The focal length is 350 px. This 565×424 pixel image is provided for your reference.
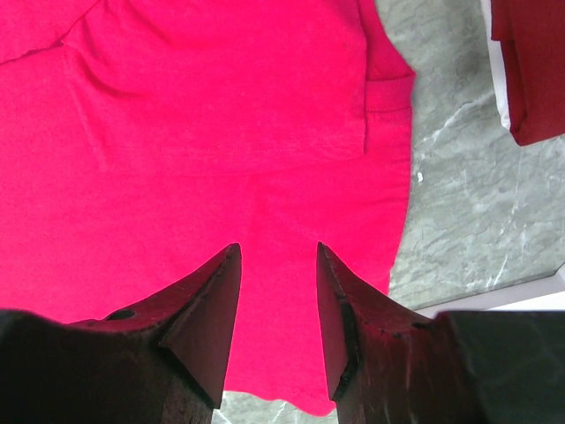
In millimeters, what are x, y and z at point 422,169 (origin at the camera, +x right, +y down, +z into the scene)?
(97, -30, 252)

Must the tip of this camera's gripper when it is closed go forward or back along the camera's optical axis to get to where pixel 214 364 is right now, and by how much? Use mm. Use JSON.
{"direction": "back", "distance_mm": 47}

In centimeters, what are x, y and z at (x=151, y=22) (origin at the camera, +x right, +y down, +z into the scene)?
(-8.9, -12.1, 22.2)

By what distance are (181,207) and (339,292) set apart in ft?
0.69

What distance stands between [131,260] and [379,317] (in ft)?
0.90

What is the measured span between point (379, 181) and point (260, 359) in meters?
0.20

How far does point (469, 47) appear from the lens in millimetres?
219

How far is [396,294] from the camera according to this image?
0.30m

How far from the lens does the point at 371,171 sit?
9.83 inches

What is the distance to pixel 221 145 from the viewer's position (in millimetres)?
250

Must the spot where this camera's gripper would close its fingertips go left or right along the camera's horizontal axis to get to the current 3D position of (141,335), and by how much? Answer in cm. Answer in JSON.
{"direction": "left", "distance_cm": 1.8}

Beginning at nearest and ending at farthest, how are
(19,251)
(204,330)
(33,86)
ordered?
(204,330) < (33,86) < (19,251)

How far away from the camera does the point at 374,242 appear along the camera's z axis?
272 millimetres

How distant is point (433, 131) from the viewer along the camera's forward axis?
0.790ft

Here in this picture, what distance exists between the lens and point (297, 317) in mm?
307

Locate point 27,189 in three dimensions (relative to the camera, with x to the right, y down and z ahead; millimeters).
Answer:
(-215, -17, 282)

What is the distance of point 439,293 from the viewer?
292 millimetres

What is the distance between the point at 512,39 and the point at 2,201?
38.5 cm

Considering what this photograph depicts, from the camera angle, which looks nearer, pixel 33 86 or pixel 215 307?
pixel 215 307

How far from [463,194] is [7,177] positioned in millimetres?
361

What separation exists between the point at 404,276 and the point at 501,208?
0.296ft

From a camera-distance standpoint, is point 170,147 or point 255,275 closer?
point 170,147

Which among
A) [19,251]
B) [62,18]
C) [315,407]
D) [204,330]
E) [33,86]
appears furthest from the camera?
[315,407]

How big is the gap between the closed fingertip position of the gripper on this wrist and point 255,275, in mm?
152

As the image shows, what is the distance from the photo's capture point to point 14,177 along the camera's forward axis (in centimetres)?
27.9

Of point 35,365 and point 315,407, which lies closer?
point 35,365

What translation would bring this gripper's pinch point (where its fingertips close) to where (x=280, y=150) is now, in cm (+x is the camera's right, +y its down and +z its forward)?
(-0.1, -6.1, 9.8)
